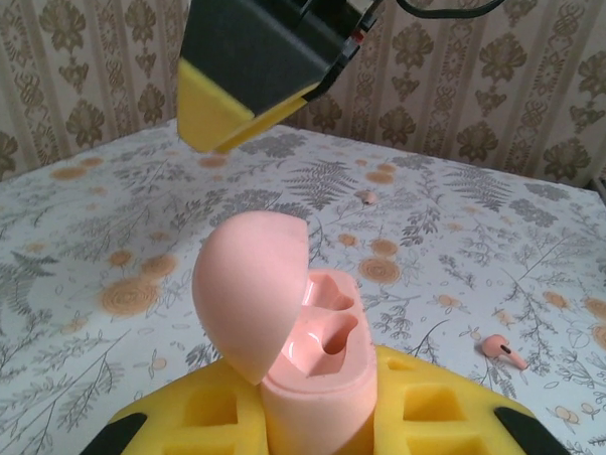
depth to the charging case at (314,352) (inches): 2.9
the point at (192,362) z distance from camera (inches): 10.6
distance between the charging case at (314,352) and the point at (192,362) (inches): 8.8
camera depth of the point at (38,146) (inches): 21.2
